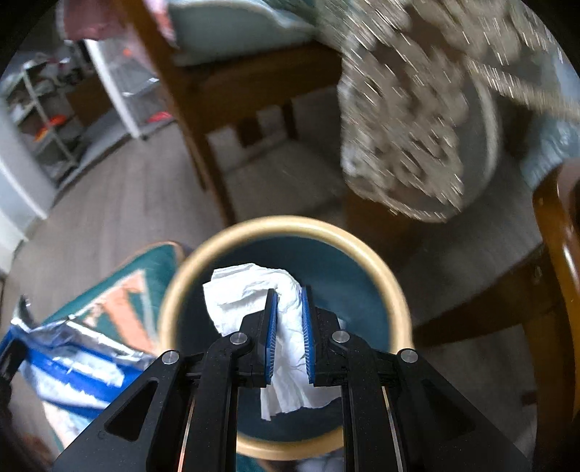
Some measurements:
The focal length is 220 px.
Input: At what distance from the camera does pixel (137,103) appear? A rough figure will do.
Output: 95 cm.
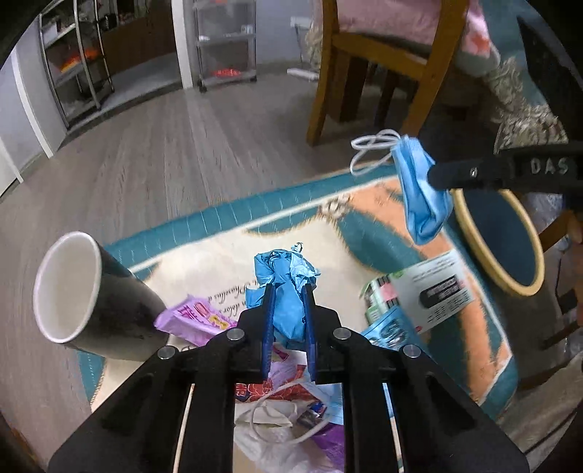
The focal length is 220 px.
Input: At what distance from the camera does pixel (221,169) appear? A rough figure will do.
Output: 64 cm.
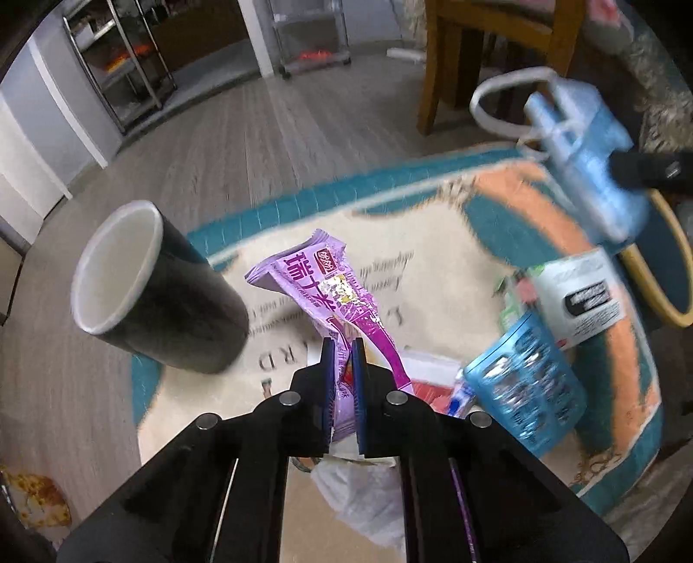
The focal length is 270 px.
Input: At what distance from the camera does pixel (299,300) appear? A rough figure will do.
Output: 13 cm.
